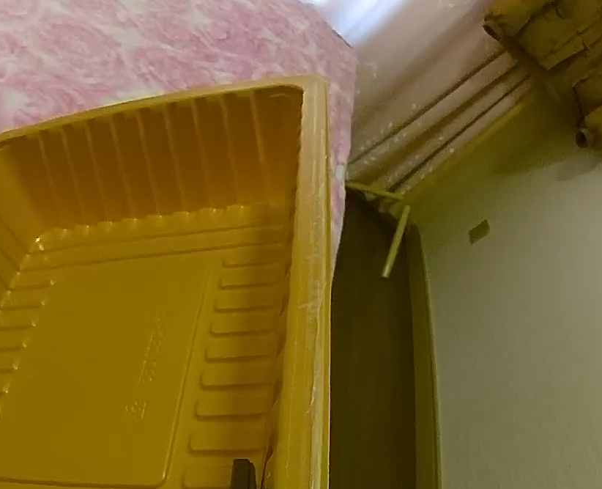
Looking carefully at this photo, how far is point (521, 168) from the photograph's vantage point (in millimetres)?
1894

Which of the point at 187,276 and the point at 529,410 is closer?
the point at 187,276

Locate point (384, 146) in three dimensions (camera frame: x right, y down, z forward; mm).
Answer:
(300, -360, 1954)

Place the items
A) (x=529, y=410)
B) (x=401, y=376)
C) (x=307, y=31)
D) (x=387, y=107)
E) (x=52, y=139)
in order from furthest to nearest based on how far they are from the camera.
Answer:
1. (x=387, y=107)
2. (x=401, y=376)
3. (x=529, y=410)
4. (x=307, y=31)
5. (x=52, y=139)

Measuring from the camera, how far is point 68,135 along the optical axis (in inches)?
11.29

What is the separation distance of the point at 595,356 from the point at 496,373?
31.4cm

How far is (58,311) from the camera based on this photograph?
25.4cm

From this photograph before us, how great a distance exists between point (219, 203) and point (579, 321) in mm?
1241

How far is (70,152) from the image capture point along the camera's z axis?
290mm

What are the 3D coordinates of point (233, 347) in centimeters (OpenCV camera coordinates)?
(-2.8, 4.2, 22.0)

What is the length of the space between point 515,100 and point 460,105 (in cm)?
19.7

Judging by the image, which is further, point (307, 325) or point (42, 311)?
point (42, 311)

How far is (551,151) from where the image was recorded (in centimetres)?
178.2

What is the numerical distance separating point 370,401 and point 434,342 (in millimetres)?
383

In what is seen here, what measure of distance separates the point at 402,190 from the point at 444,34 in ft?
1.982

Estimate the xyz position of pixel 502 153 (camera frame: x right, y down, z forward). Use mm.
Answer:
(733, -351, 1899)

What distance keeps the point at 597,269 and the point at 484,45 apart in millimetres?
851

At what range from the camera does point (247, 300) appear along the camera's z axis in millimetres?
240

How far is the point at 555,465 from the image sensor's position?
41.17 inches

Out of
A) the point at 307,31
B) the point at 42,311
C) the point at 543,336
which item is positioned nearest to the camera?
the point at 42,311

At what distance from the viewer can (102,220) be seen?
30.7cm

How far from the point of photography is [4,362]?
230mm

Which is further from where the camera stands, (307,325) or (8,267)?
(8,267)
